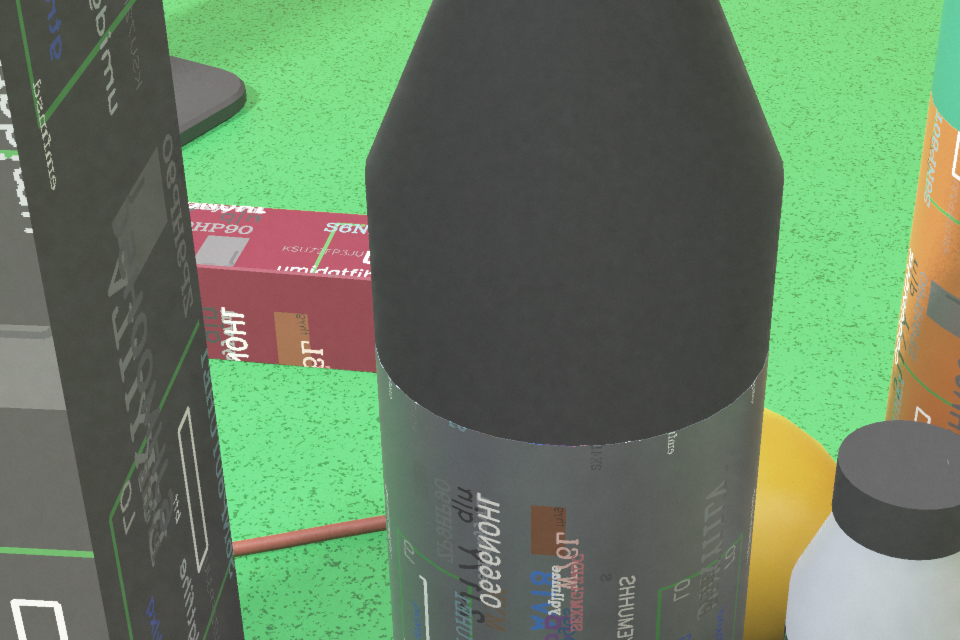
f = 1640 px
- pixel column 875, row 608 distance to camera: 336 millimeters
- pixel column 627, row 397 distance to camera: 282 millimeters
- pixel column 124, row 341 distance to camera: 217 millimeters
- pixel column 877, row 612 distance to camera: 336 millimeters
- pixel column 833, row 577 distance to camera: 342 millimeters
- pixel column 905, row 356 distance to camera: 433 millimeters
